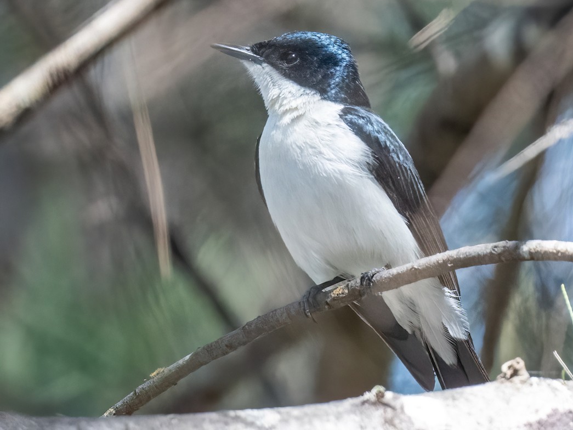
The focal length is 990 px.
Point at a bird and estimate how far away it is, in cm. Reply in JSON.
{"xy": [354, 199], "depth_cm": 33.7}
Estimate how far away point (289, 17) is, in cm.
37.3
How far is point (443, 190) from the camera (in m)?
0.37
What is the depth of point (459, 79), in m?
0.39
